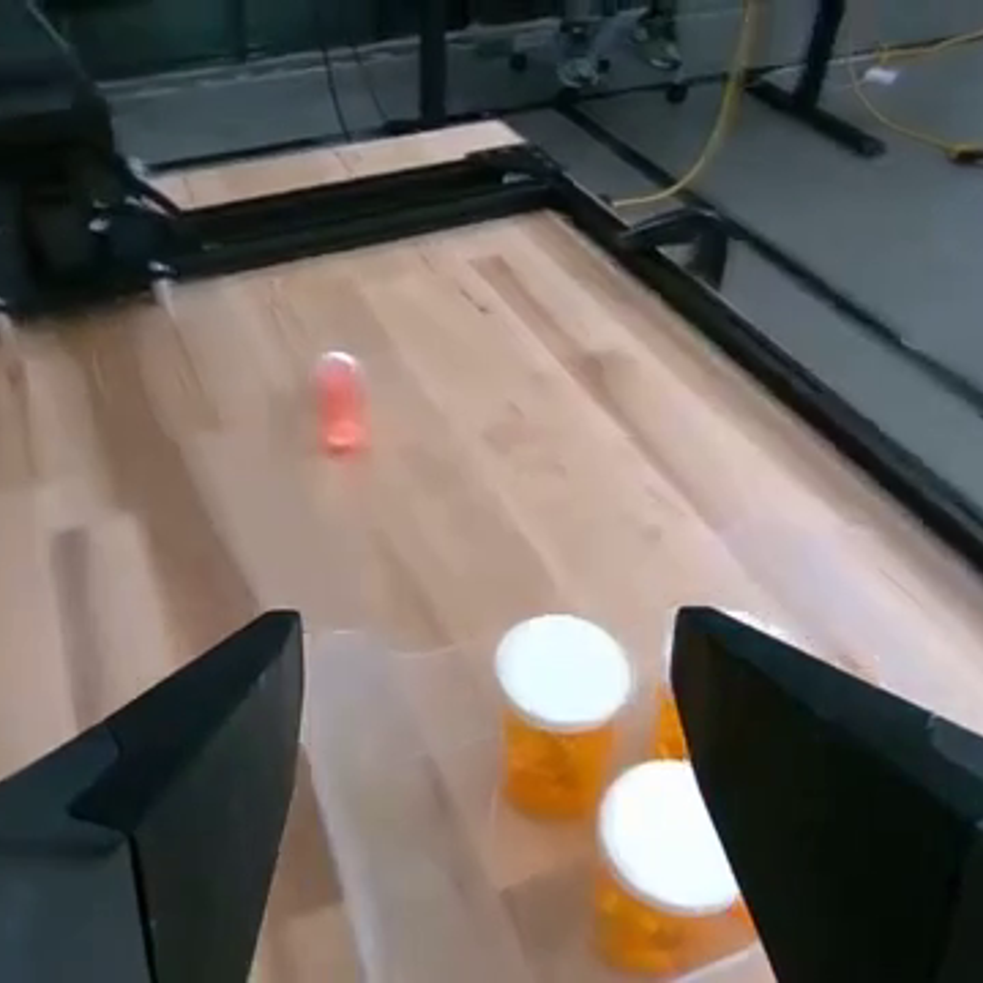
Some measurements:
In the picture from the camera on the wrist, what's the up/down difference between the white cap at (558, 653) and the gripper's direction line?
105 millimetres down
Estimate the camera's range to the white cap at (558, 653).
304 millimetres
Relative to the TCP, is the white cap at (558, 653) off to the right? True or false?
True
